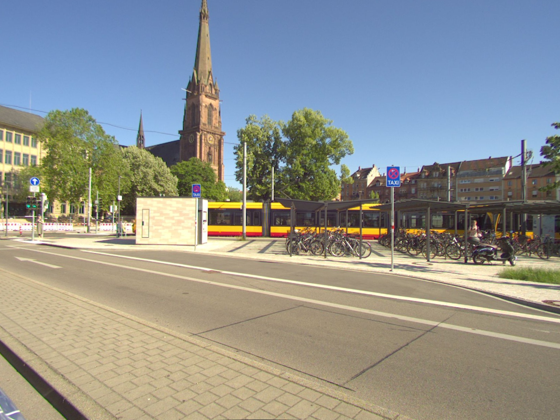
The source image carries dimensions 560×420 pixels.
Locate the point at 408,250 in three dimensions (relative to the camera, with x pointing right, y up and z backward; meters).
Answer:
(6.15, -1.90, -17.09)

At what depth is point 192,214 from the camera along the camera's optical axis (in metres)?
20.3

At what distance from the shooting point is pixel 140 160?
69.0m

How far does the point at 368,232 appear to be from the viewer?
3108 cm

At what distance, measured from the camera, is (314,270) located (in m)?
11.3

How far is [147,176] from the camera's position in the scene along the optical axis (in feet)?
221

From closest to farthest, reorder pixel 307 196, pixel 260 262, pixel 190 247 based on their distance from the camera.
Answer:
pixel 260 262
pixel 190 247
pixel 307 196

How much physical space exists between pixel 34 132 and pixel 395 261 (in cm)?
6712

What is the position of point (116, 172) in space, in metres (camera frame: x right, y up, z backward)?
(-31.54, 7.06, -65.45)

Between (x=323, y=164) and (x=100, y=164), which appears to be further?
(x=100, y=164)

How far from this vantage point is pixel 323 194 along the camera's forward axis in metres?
56.9

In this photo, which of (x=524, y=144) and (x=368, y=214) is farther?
(x=368, y=214)

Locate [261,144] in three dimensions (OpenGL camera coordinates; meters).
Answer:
(-3.61, 12.10, -65.70)

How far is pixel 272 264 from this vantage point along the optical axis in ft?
41.5

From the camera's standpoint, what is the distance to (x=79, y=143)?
58.0m

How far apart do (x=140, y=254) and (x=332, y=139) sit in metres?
50.6

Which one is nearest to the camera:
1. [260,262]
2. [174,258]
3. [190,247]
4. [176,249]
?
[260,262]

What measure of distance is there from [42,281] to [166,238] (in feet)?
40.6

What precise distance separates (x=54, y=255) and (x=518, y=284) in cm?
1727

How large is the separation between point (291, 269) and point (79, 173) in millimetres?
57407

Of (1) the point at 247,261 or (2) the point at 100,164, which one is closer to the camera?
(1) the point at 247,261

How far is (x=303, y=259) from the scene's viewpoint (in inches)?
577

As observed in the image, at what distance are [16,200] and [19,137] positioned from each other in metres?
17.7
